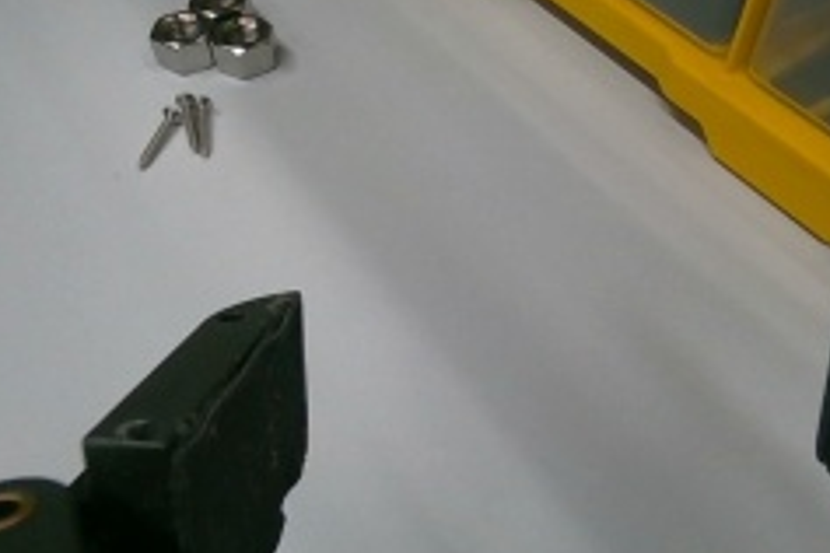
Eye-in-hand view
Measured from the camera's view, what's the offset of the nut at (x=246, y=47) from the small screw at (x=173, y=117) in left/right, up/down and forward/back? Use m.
right by 0.022 m, up by 0.026 m, forward by 0.009 m
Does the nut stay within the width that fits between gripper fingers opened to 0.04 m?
yes
